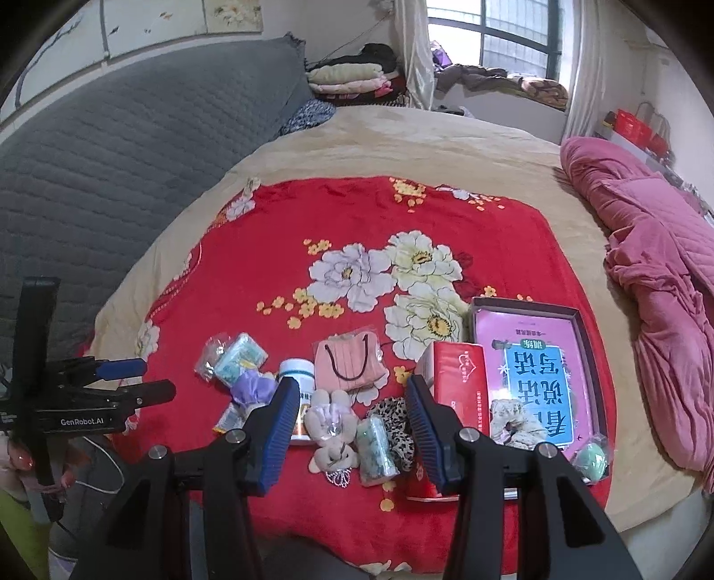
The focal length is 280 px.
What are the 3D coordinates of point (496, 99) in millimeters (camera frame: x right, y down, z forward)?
(1396, -2083, 1799)

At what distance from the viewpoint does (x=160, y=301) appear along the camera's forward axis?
0.474 metres

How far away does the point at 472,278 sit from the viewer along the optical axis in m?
0.472

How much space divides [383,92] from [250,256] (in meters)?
1.636

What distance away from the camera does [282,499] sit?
259 mm

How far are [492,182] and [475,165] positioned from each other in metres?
0.126

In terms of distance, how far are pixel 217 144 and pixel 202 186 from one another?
194 millimetres

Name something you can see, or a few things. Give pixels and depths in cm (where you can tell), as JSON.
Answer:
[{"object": "crumpled pink quilt", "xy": [660, 268]}, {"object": "small plush bear", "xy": [332, 424], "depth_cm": 30.0}, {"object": "white bottle", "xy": [299, 376]}, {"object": "grey headboard", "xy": [111, 170]}, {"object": "red box", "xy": [459, 388], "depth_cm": 26.9}, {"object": "leopard scrunchie", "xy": [395, 415], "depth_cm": 31.9}]

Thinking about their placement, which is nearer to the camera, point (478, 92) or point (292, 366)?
point (292, 366)

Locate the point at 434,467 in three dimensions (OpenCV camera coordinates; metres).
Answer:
(0.025, 0.049, 0.073)

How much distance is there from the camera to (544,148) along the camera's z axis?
3.344ft

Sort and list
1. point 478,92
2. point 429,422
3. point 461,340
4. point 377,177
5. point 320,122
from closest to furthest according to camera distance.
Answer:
point 429,422, point 461,340, point 377,177, point 320,122, point 478,92

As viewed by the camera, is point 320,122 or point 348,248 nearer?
point 348,248

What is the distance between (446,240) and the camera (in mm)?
533

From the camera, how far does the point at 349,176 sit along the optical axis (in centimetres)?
73.3

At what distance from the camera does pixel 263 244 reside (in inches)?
22.04

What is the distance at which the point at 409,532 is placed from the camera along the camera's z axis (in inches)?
9.05

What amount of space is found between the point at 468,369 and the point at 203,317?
1.435 feet
